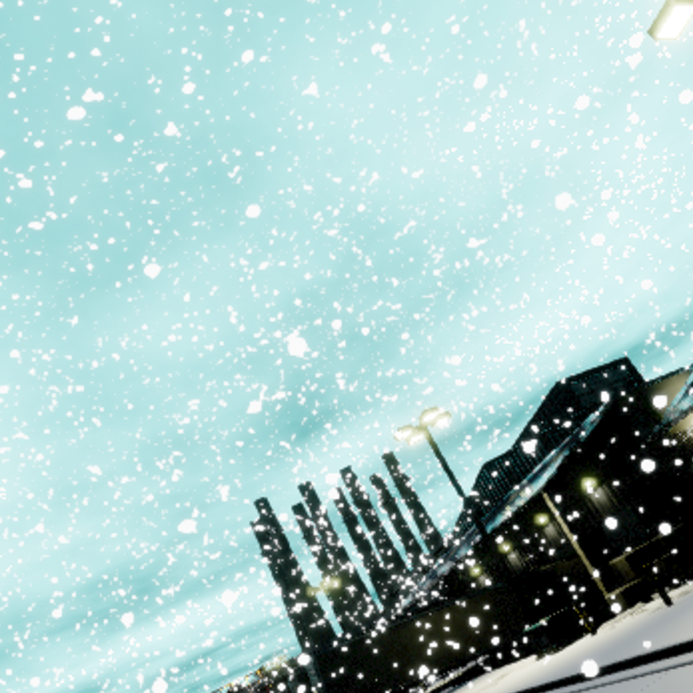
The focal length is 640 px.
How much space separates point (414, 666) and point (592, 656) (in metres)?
15.3

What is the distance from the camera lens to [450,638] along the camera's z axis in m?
28.1

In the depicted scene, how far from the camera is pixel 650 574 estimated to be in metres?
15.9

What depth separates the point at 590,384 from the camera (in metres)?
32.5

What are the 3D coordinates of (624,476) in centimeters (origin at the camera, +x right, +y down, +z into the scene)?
(1296, 622, 2846)

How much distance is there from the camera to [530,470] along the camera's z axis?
114 ft

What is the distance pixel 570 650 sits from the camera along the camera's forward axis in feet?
58.5

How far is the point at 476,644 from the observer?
1107 inches

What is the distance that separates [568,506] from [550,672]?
18456mm

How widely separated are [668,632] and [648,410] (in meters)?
18.2

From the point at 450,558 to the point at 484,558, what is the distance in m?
4.73

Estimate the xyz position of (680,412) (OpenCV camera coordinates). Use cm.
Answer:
(1370, 288, 2539)

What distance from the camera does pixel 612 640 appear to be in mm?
14855

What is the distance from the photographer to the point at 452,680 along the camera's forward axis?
3920cm

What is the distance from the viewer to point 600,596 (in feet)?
101

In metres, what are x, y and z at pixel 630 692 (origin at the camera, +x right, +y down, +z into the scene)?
(4.64, 5.67, 9.38)
